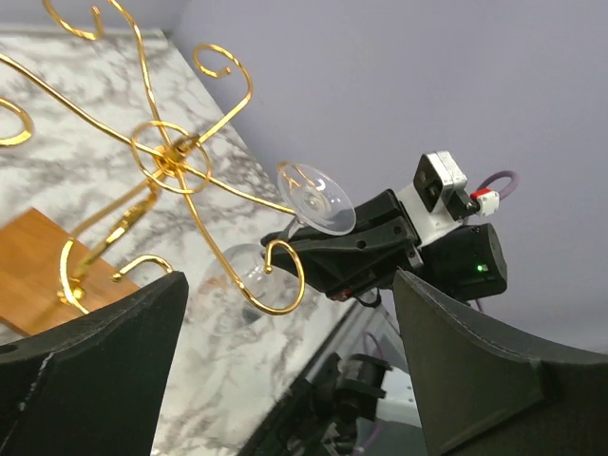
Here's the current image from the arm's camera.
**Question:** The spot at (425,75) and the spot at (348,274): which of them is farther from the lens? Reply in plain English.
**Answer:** The spot at (425,75), by depth.

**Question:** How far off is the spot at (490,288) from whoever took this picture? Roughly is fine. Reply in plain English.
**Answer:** Roughly 35 centimeters from the viewpoint.

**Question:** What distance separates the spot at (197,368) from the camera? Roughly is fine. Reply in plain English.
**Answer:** It's about 53 centimeters away.

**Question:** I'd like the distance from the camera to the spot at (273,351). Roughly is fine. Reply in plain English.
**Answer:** Roughly 63 centimeters from the viewpoint.

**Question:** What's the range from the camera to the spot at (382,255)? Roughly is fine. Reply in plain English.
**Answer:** Maybe 32 centimeters.

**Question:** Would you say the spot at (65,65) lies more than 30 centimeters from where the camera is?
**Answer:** Yep

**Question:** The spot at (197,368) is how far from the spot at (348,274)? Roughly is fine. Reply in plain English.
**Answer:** Somewhere around 32 centimeters.

